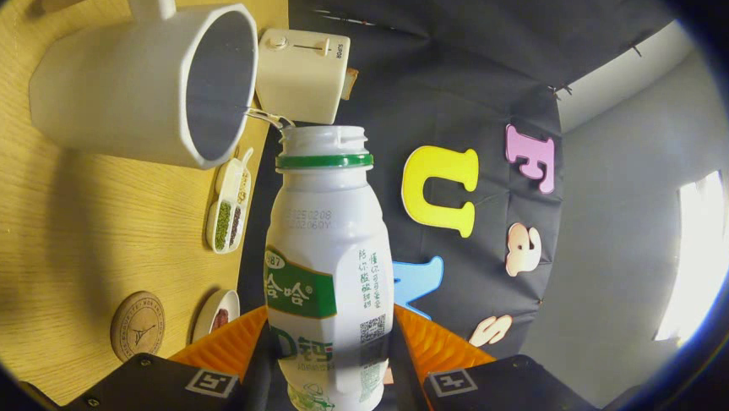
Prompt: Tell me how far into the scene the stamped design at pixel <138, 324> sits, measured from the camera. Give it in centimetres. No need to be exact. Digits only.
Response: 18

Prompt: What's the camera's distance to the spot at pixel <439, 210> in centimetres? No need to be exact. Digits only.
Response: 92

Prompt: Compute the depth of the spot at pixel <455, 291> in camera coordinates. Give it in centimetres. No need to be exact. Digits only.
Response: 91

